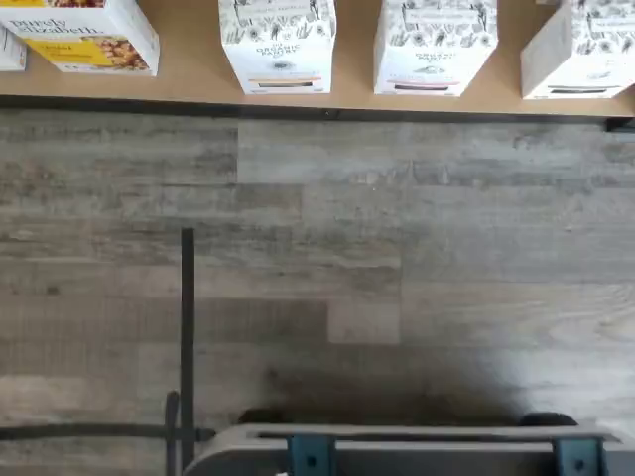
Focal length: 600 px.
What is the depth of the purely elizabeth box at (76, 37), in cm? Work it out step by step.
Real span ≈ 17.0 cm
Edge pixels: (22, 37), (158, 37)
Apparent span = 158 - 22 = 136 px
Depth = focal length × real span / apparent span = 600 × 17.0 / 136 = 75.0 cm
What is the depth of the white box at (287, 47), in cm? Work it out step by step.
Real span ≈ 12.1 cm
Edge pixels: (223, 47), (332, 47)
Apparent span = 332 - 223 = 109 px
Depth = focal length × real span / apparent span = 600 × 12.1 / 109 = 66.6 cm
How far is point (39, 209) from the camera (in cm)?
89.5
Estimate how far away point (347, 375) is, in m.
0.876
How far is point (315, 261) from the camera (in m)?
0.887
